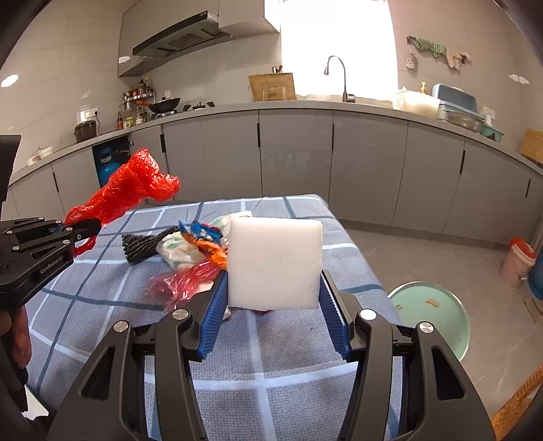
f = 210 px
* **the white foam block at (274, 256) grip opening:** 2 in
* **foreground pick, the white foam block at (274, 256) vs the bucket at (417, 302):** the white foam block
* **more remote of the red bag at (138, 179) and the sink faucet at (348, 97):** the sink faucet
